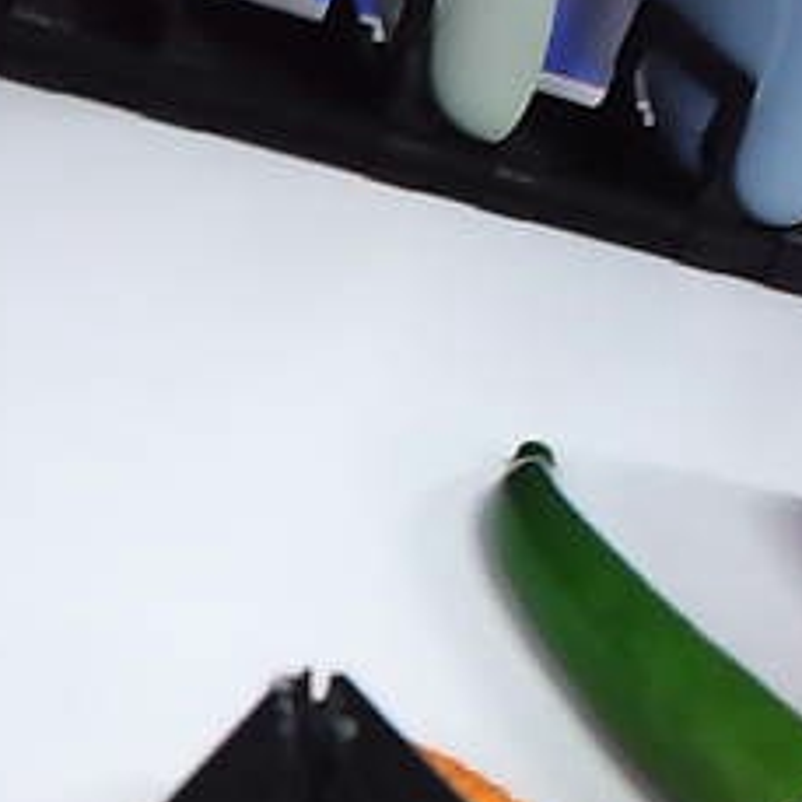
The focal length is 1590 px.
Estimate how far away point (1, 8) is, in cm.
54.1
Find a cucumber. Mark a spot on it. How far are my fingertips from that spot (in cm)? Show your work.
Where the fingertips would meet: pixel (312, 729), depth ≈ 13.3 cm
Cucumber: pixel (681, 688), depth ≈ 34.4 cm
Ahead = object depth − fingertip depth = 34.4 − 13.3 = 21.1 cm
Right of the fingertips ≈ 8.0 cm
Down from the fingertips ≈ 3.4 cm
Distance = √(ahead² + right² + down²) = √(21.1² + 8.0² + 3.4²) = 22.8 cm
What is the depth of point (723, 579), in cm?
44.6
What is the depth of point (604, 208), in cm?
64.2
